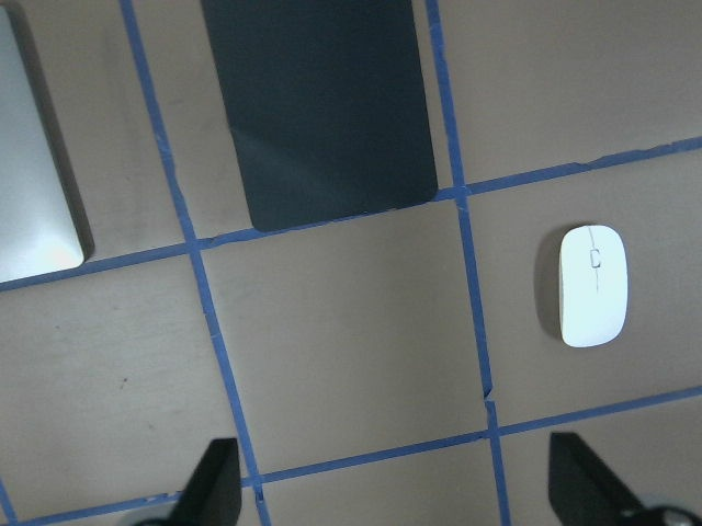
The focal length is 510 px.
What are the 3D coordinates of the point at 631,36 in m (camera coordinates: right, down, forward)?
(0.229, -0.186, 0.417)

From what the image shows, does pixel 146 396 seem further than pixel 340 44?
Yes

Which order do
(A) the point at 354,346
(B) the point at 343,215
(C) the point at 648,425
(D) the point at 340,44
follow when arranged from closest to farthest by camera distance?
(D) the point at 340,44, (B) the point at 343,215, (A) the point at 354,346, (C) the point at 648,425

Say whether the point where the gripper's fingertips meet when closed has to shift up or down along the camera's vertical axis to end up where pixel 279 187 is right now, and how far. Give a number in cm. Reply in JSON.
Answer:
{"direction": "up", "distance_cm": 12.2}

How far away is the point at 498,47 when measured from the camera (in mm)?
415

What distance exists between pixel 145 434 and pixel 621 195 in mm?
489

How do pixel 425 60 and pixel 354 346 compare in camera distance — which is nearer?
pixel 425 60

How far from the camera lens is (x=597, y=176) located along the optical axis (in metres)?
0.443

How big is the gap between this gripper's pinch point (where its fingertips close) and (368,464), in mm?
369

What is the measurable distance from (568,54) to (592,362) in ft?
0.915

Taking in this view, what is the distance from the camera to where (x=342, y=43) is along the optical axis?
40.7cm

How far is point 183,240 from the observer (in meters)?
0.443

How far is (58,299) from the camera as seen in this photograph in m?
0.452

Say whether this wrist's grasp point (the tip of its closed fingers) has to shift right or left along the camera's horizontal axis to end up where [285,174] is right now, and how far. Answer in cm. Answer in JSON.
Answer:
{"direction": "left", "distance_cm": 6.9}

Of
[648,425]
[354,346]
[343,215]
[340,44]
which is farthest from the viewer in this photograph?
[648,425]

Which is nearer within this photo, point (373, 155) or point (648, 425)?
point (373, 155)

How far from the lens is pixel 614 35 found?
0.417 meters

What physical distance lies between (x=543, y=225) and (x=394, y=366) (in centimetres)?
18.6

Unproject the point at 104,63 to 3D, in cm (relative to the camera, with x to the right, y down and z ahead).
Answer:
(-19.9, -16.0, 40.7)

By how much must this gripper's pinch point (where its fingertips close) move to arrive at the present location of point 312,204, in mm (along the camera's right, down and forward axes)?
(-47, -108, 278)

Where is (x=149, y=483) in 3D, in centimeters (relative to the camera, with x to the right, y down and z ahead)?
(-19.9, 21.6, 49.8)

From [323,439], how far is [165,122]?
0.322m

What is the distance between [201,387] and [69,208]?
19.4cm

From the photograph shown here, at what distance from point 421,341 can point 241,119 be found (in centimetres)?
25.1

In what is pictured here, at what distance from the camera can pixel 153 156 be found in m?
0.425

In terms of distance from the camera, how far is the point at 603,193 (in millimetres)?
447

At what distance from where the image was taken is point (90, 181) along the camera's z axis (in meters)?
0.429
